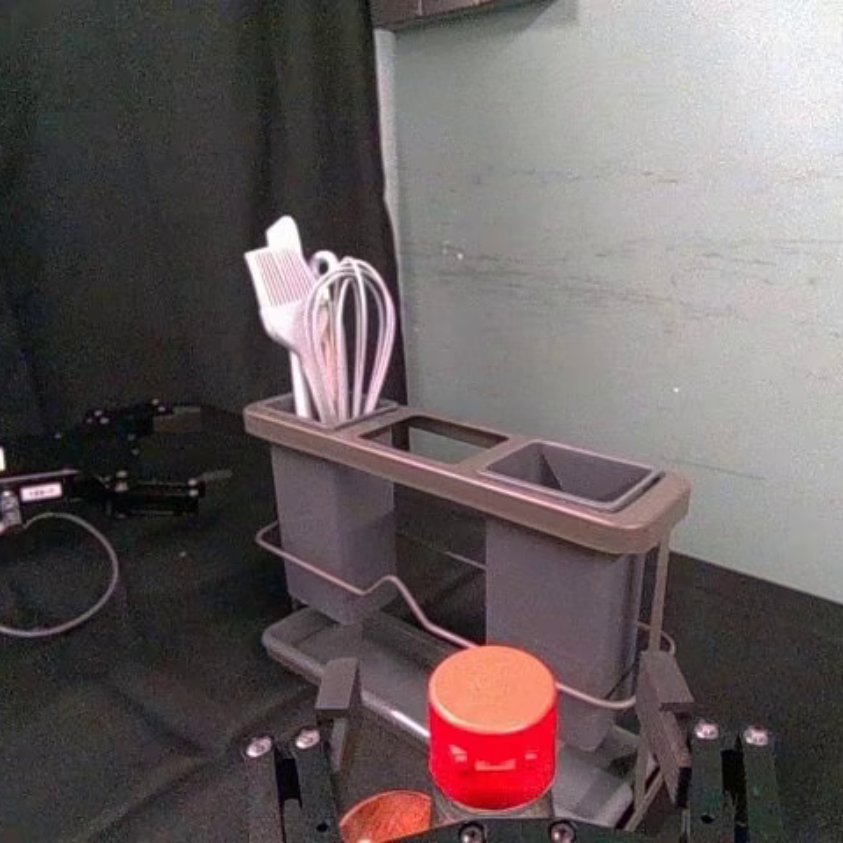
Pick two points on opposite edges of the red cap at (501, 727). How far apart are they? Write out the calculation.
Physical size ≈ 2.8 cm
Edges: (427, 727), (557, 727)
Apparent size = 557 − 427 = 130 px
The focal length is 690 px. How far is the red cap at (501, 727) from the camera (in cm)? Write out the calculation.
Depth = focal length × physical size ÷ apparent size = 690 × 2.8 ÷ 130 = 14.9 cm
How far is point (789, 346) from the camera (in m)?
0.730
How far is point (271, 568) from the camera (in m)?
0.533
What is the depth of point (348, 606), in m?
0.384
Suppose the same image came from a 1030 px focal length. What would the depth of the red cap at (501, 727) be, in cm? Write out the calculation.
Depth = focal length × physical size ÷ apparent size = 1030 × 2.8 ÷ 130 = 22.2 cm
